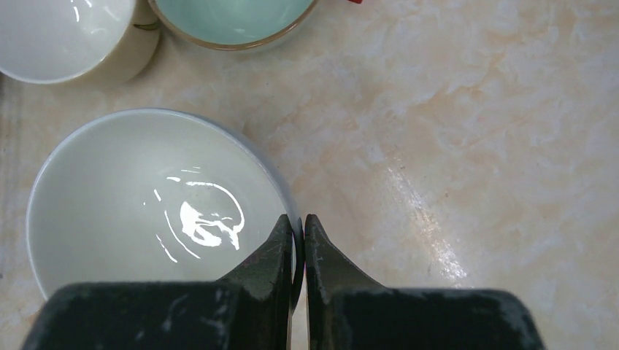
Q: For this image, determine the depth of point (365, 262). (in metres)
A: 0.231 m.
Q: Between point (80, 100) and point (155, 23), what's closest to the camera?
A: Point (155, 23).
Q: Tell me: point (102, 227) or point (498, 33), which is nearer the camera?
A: Point (102, 227).
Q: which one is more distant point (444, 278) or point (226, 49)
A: Point (444, 278).
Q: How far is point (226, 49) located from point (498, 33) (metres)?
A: 0.196 m.
